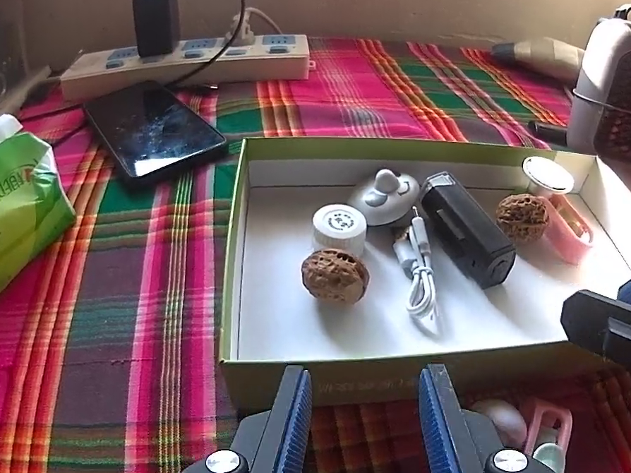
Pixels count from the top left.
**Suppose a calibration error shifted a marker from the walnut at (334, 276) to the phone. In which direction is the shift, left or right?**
left

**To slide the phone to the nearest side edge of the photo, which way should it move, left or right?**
left

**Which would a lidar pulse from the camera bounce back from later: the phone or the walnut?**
the phone

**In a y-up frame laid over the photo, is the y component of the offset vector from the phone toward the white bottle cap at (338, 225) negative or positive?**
negative

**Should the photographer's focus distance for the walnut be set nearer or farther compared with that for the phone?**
nearer

